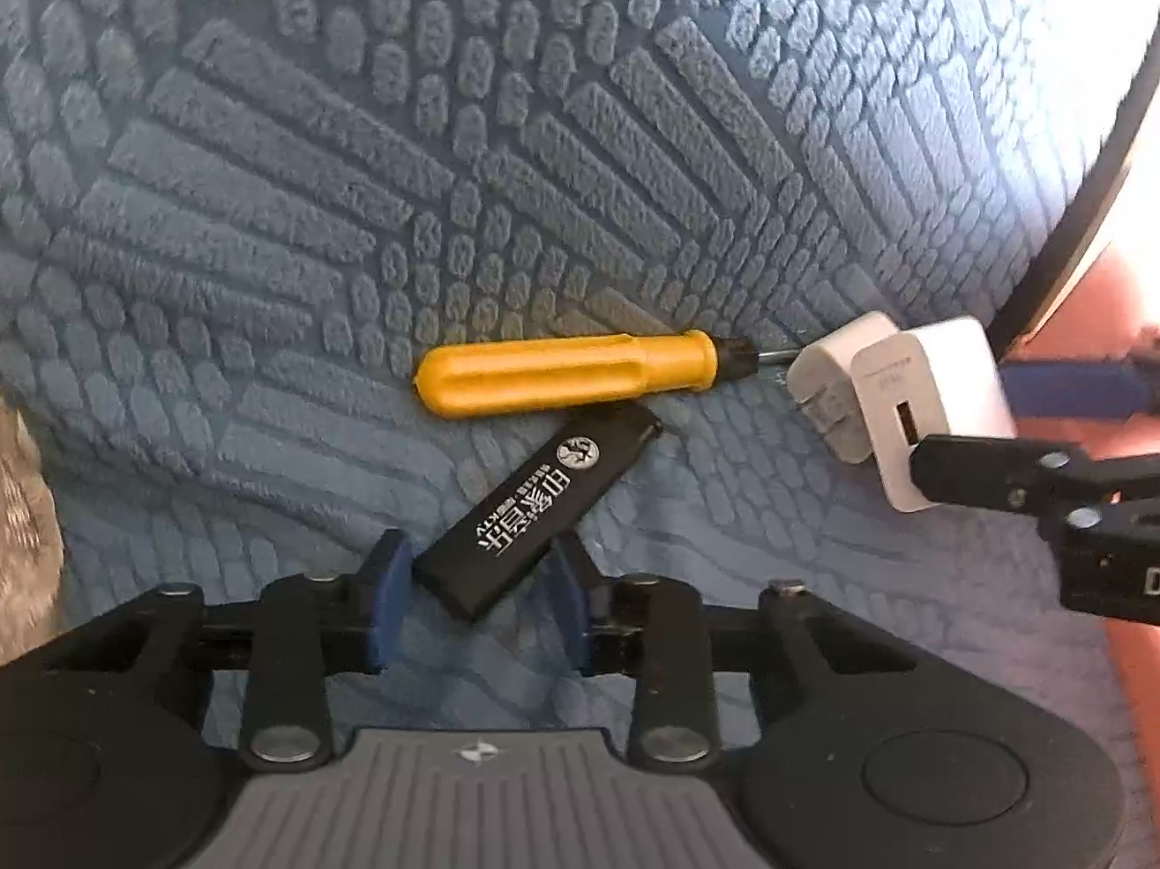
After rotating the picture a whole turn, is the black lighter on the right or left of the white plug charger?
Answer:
left
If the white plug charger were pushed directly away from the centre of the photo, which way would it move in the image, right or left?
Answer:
right
